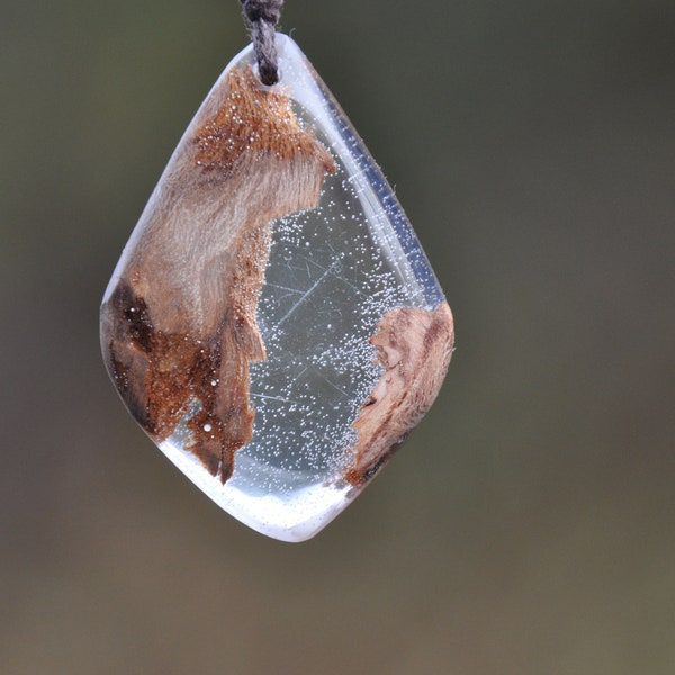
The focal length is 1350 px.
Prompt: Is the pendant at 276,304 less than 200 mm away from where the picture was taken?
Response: Yes.

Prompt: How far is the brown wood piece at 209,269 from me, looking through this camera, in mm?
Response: 112

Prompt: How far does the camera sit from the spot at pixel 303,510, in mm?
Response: 116

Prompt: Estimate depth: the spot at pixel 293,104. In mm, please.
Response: 110

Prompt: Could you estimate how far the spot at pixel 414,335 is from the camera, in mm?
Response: 114

